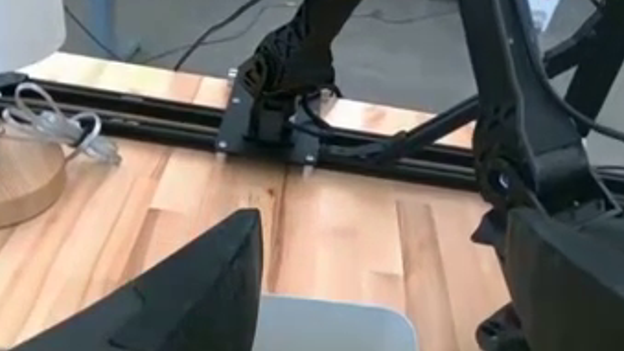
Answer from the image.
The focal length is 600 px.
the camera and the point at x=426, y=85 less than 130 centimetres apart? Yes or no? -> No.
